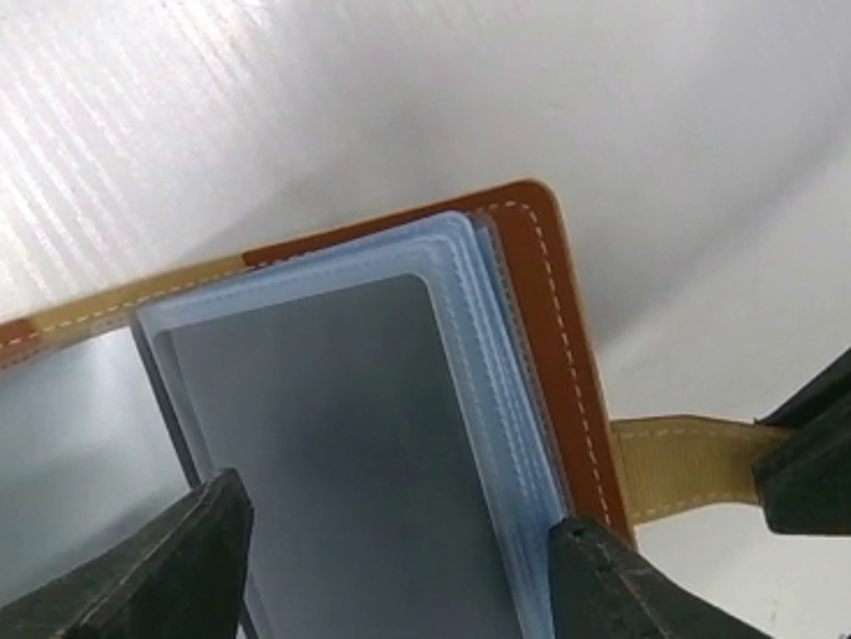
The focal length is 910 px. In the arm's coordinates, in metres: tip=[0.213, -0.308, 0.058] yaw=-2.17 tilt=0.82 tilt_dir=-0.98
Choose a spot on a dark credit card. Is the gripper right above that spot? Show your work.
Dark credit card: pixel (348, 482)
Spot straight below the gripper: (379, 526)
Error right in the image ≈ -0.005 m
Error up in the image ≈ 0.007 m
Image right, in the arm's axes = (cos(yaw), sin(yaw)) = (cos(-2.17), sin(-2.17)) = (-0.564, -0.826)
Image up, in the arm's axes = (-sin(yaw), cos(yaw)) = (0.826, -0.564)
Move = error right × image right + error up × image up = -0.005 × (-0.564, -0.826) + 0.007 × (0.826, -0.564) = (0.009, 0.000) m
Target = tip + move = (0.213, -0.308) + (0.009, 0.000) = (0.222, -0.308) m
Length of the move = √(0.009² + 0.000²) = 0.009 m
Lined up (within 0.02 m)? 0.009 < 0.02, so yes
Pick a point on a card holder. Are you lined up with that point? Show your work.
Card holder: pixel (151, 413)
Spot straight below the gripper: (379, 526)
Error right in the image ≈ -0.035 m
Error up in the image ≈ 0.018 m
Image right, in the arm's axes = (cos(yaw), sin(yaw)) = (cos(-2.17), sin(-2.17)) = (-0.564, -0.826)
Image up, in the arm's axes = (-sin(yaw), cos(yaw)) = (0.826, -0.564)
Move = error right × image right + error up × image up = -0.035 × (-0.564, -0.826) + 0.018 × (0.826, -0.564) = (0.035, 0.019) m
Target = tip + move = (0.213, -0.308) + (0.035, 0.019) = (0.248, -0.289) m
Length of the move = √(0.035² + 0.019²) = 0.040 m
Lined up (within 0.02 m)? 0.040 ≥ 0.02, so no
